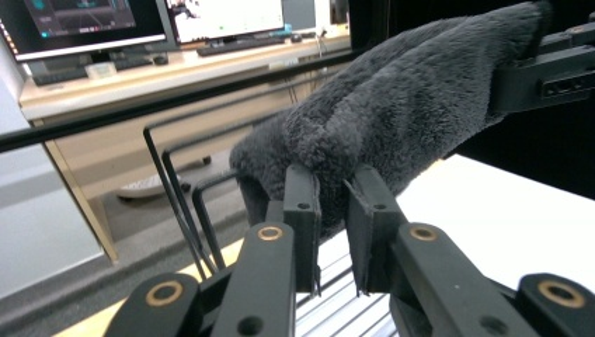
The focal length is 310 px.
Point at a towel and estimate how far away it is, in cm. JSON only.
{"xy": [397, 108], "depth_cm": 12.9}
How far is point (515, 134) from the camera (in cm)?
116.2
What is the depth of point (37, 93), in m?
1.053
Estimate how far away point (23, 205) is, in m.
1.065
